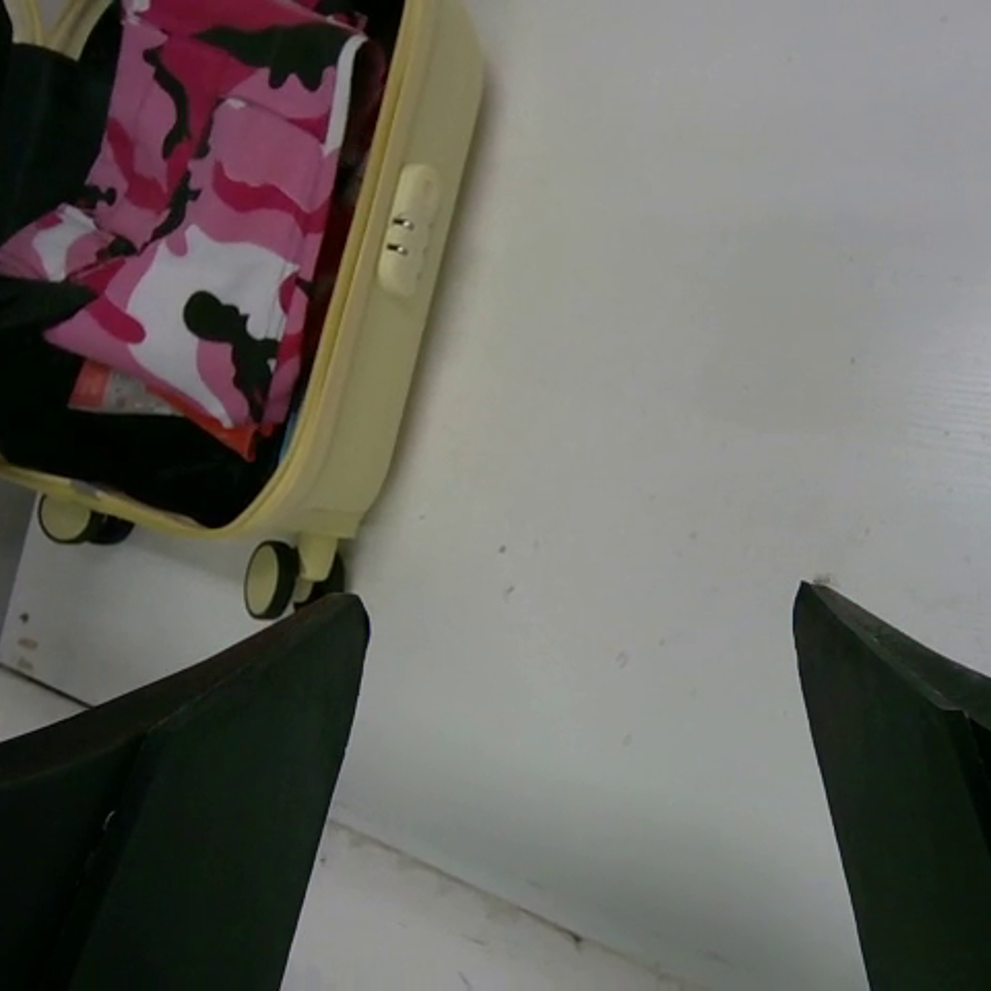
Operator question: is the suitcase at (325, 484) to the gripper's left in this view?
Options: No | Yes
Yes
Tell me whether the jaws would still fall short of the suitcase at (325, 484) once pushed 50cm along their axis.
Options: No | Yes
No
